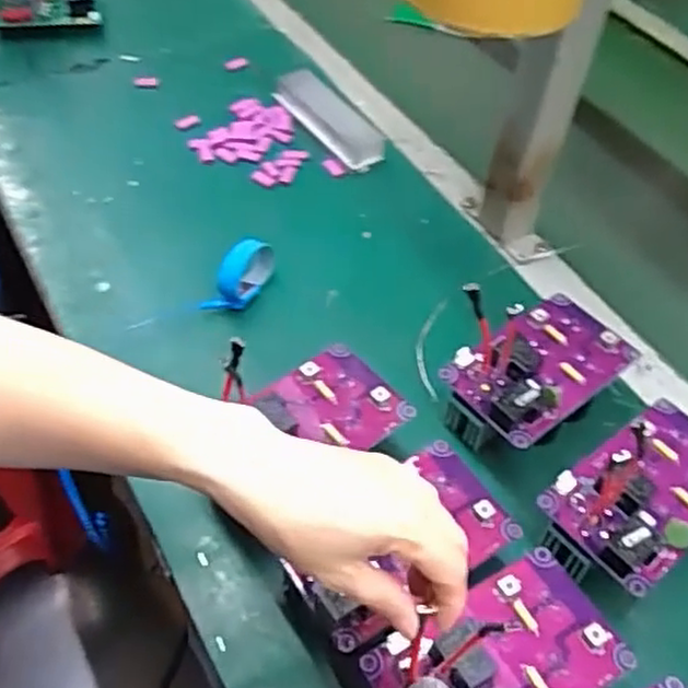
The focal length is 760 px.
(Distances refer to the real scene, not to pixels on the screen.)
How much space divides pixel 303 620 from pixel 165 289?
32.4 cm

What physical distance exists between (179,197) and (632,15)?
67.2 centimetres

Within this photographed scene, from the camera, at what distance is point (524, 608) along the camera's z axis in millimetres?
448

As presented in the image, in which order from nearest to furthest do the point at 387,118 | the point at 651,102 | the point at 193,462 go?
the point at 193,462 < the point at 387,118 < the point at 651,102

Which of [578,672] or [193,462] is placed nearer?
[193,462]

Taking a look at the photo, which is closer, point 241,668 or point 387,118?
point 241,668

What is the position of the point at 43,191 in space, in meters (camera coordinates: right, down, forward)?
(-0.288, -0.146, 0.731)

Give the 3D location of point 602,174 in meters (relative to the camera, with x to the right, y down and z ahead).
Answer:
(0.271, -0.178, 0.811)

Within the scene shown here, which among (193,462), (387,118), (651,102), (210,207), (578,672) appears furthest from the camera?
(651,102)

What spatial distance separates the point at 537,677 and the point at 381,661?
3.44 inches

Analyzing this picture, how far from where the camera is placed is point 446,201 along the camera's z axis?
2.502 feet

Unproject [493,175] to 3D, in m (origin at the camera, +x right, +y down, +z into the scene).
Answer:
(0.137, -0.154, 0.705)

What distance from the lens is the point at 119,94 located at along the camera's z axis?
848mm

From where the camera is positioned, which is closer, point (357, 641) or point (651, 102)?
point (357, 641)

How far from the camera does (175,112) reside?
0.835 meters

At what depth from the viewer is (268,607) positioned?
49.5 cm

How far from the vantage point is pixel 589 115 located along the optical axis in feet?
2.821

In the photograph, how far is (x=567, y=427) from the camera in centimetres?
60.5

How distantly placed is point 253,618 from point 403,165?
484mm

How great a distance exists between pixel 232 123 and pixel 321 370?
1.237 ft

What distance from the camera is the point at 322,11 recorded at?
1.259 m

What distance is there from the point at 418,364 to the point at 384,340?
0.120 feet

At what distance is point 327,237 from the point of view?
719mm
